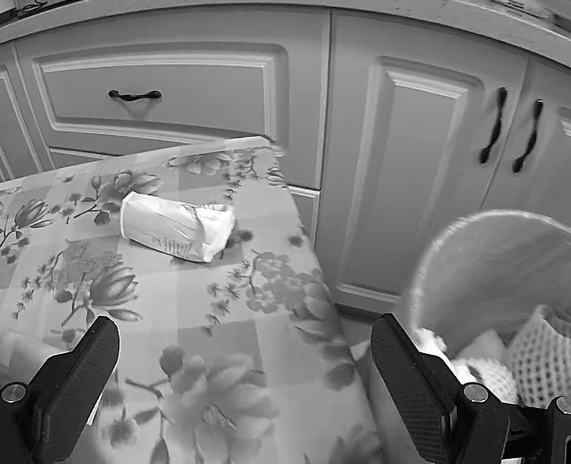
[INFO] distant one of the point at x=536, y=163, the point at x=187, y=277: The point at x=536, y=163.
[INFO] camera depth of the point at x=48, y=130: 73.8 cm.
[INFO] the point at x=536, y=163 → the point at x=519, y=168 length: 3.4 cm.
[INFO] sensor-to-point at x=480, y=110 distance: 44.5 cm.
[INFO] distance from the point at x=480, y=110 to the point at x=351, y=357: 41.9 cm.
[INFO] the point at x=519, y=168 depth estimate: 47.6 cm.
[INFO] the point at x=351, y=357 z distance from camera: 23.2 cm.
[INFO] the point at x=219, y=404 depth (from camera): 20.4 cm.
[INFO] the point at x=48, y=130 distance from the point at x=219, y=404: 86.5 cm.
